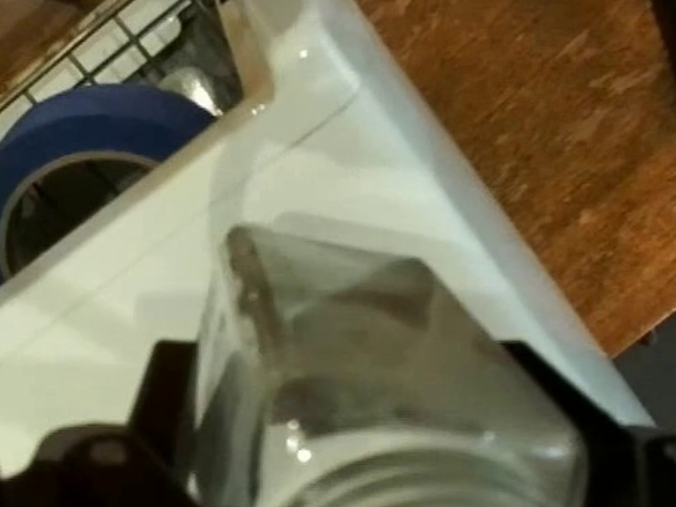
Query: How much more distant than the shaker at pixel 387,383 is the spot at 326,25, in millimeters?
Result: about 79 mm
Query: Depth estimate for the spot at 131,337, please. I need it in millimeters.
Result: about 236 mm
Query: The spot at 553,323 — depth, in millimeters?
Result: about 274 mm
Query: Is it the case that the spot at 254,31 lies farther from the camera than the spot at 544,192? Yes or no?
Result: no
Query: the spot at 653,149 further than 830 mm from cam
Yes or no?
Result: no
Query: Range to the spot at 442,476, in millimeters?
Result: about 128 mm
